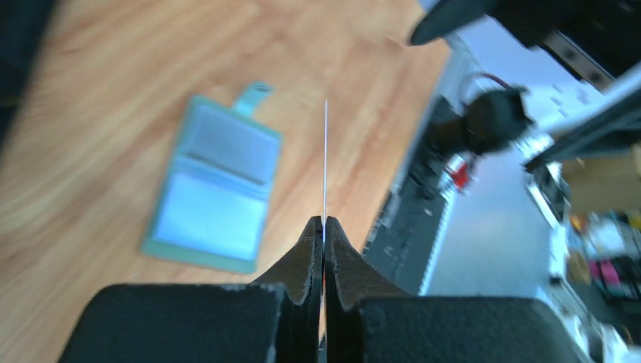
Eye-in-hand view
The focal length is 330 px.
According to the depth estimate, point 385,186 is 47.0 cm from the camera.
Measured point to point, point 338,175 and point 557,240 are 72.5 cm apart.
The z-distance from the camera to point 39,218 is 24.0 cm.
